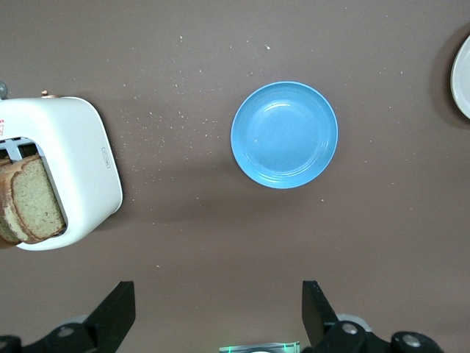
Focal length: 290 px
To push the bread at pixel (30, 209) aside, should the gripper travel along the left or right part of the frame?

left

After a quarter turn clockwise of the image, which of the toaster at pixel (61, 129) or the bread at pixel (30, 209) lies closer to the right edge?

the toaster

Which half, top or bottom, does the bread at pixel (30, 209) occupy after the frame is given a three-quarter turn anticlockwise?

top

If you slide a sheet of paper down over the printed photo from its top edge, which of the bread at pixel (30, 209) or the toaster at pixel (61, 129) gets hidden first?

the toaster

